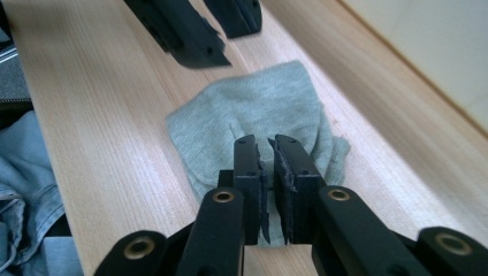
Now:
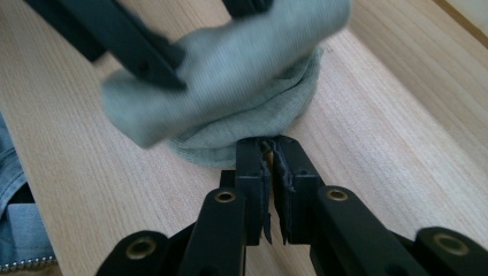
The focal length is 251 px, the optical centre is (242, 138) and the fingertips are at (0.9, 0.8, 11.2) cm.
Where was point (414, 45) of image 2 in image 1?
[408, 119]
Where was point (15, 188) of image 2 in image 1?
[51, 222]
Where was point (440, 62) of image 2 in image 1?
[430, 136]
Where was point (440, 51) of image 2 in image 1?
[430, 125]
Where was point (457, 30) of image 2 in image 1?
[444, 108]
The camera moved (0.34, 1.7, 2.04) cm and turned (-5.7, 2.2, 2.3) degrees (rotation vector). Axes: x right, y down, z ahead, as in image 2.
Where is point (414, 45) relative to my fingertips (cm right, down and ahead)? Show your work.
Match in image 1: (408, 119)
Lens distortion: small
Corrected for the turn = (408, 119) rotated by (5.7, -2.2, -2.3) degrees = (395, 88)
Parallax in y = 88 − 45 = 43 px
Pixels from centre = 88 − 138 = -50 px
Depth = (focal length × move down − pixels from centre × move ahead) ÷ parallax = (251 × 1.7 − (-50) × 2.04) ÷ 43 = (426.7 − (-102)) ÷ 43 = 528.7 ÷ 43 = 12.3 cm
Right of the camera = (x − centre x) × depth ÷ focal length = (414 − 242) × 12.3 ÷ 251 = 8.4 cm
Down from the camera = (y − centre y) × depth ÷ focal length = (45 − 138) × 12.3 ÷ 251 = -4.6 cm
Offset = (right, down, depth) − fingertips = (8.4, -4.6, 12.3) − (0.9, 0.8, 11.2) = (7.5, -5.4, 1.1) cm
Is that point where the fingertips would close? no
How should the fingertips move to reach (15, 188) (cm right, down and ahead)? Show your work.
Match in image 1: (51, 222)
Lens distortion: small
Corrected for the turn = (51, 222) rotated by (5.7, -2.2, -2.3) degrees = (44, 205)
Parallax in x = 44 − 15 = 29 px
Pixels from centre = 44 − 242 = -198 px
Depth = (focal length × move right − pixels from centre × move ahead) ÷ parallax = (251 × 0.34 − (-198) × 2.04) ÷ 29 = (85.34 − (-403.92)) ÷ 29 = 489.26 ÷ 29 = 16.9 cm
Right of the camera ≈ -15.5 cm
Down from the camera ≈ 3.4 cm
Offset = (right, down, depth) − fingertips = (-15.5, 3.4, 16.9) − (0.9, 0.8, 11.2) = (-16.4, 2.6, 5.7) cm
Is that point where the fingertips would close? no
